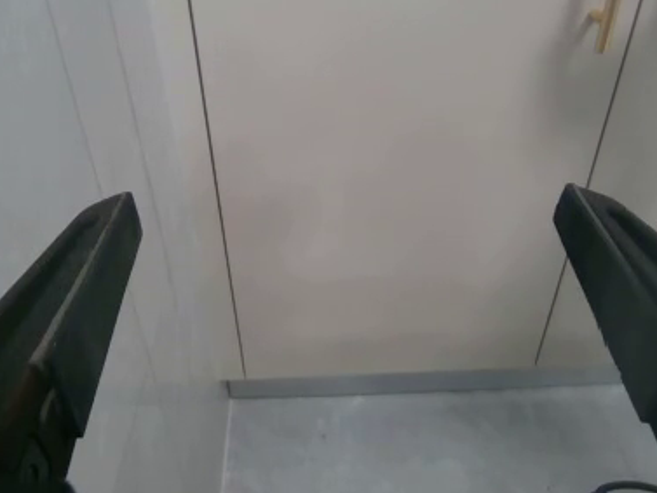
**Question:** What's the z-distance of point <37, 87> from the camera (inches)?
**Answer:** approx. 10.6 in

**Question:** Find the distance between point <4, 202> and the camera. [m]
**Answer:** approx. 0.239 m

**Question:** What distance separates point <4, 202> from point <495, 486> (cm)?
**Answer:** approx. 73.7 cm

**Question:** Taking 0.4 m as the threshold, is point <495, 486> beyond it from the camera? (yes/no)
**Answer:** yes

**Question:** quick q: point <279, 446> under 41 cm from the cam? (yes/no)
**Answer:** no

